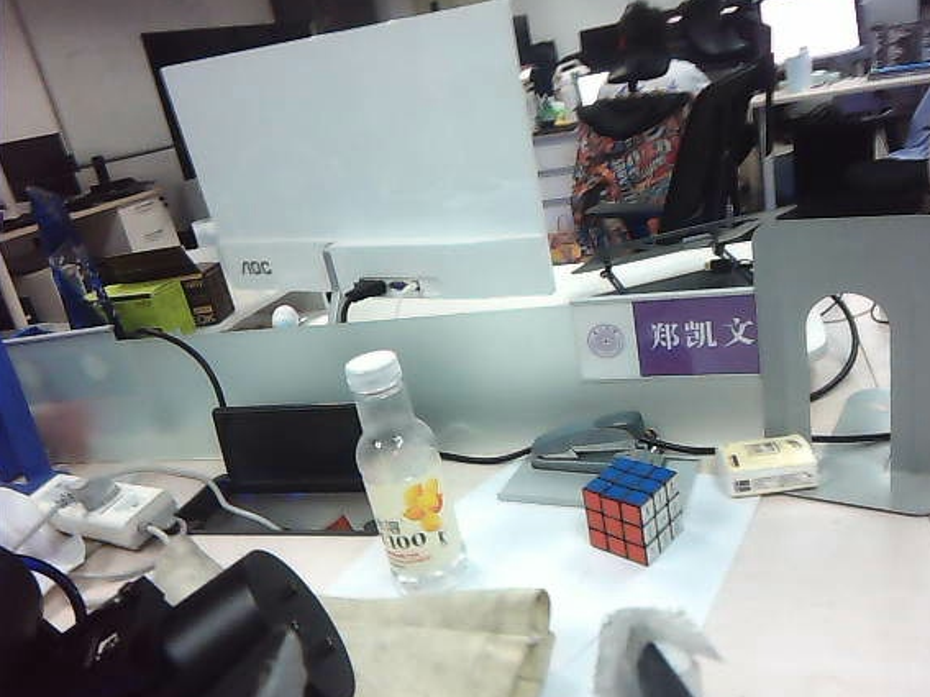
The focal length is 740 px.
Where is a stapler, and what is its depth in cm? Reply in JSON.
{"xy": [588, 443], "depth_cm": 73.6}
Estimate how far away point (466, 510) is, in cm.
72.2
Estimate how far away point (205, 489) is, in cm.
85.2
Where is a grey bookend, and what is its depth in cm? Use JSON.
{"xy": [858, 366], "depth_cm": 86.5}
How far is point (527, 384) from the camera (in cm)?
78.2
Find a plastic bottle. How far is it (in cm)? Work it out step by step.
Location: (404, 497)
Edges: (364, 355), (437, 581)
Size in the image = √((437 - 364)² + (581 - 355)²) = 237 px
True size ≈ 19.5 cm
Depth = focal length × true size / size in the image = 740 × 19.5 / 237 = 60.9 cm
